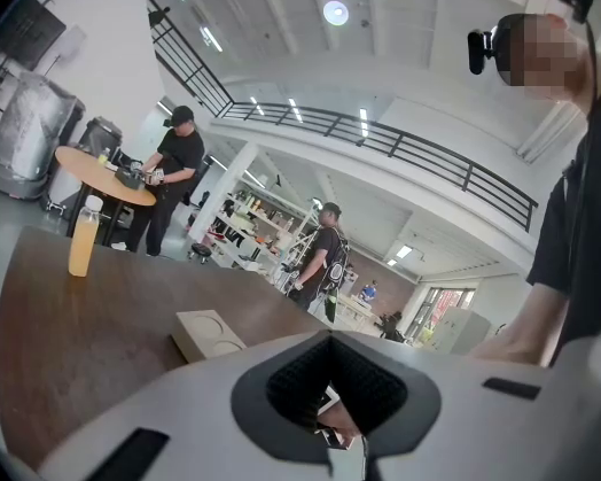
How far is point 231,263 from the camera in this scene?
348.4cm

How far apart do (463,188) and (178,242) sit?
4.81 metres

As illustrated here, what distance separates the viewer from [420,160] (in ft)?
7.32

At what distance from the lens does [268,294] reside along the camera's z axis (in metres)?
0.99

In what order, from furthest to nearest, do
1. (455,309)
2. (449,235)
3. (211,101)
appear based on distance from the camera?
1. (211,101)
2. (449,235)
3. (455,309)

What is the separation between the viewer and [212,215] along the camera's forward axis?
3.37m

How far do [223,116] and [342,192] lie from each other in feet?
14.74

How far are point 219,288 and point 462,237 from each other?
110.54 inches

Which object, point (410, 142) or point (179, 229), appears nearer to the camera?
point (410, 142)

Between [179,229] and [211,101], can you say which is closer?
[179,229]

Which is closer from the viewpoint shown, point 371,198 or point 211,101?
point 371,198

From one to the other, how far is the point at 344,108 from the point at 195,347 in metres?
6.76

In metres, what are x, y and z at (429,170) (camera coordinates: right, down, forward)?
(1.953, -1.109, 2.128)

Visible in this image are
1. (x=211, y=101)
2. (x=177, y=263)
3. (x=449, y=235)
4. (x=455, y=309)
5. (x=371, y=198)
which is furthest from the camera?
(x=211, y=101)

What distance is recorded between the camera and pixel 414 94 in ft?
8.37

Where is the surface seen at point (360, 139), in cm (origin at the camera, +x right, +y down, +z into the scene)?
(105.3, -186.4, 278.6)

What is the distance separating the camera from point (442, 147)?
2054mm

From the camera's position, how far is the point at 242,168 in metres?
3.42

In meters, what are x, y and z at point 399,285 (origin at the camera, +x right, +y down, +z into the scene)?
(3.317, 1.528, 5.151)

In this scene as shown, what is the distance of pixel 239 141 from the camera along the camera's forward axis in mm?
3739

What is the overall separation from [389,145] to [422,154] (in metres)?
0.57

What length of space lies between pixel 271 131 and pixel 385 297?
5741 millimetres

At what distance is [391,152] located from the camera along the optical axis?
2.40 meters
